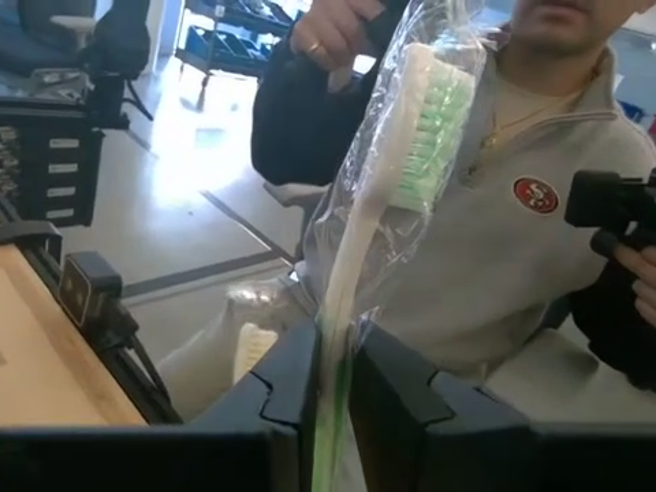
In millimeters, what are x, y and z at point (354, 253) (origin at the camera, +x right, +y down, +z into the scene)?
(5, 2, 91)

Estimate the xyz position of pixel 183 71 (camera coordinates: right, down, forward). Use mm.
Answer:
(-1465, -1767, 4384)

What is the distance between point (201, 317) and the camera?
5.353 ft

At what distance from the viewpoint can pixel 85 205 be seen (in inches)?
28.95

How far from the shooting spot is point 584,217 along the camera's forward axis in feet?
1.404

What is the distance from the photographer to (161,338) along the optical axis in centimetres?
147.1

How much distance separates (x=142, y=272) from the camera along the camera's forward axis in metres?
1.731

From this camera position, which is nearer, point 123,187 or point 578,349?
point 578,349

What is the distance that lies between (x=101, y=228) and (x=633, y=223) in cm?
195.6

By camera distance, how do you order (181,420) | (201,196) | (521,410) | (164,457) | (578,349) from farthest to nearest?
(201,196) → (578,349) → (521,410) → (181,420) → (164,457)

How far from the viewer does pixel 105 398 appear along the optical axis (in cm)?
29.5

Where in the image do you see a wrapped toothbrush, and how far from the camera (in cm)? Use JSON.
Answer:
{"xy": [401, 123], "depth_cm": 9.2}

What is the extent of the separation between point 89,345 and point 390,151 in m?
0.322

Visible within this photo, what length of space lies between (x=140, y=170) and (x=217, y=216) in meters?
0.597

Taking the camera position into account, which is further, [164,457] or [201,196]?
[201,196]

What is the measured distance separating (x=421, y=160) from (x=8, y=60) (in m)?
2.510

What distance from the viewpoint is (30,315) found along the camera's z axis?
330mm

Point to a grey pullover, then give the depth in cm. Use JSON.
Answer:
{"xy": [536, 234], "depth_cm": 53.1}

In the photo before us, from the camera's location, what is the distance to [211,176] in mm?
2816
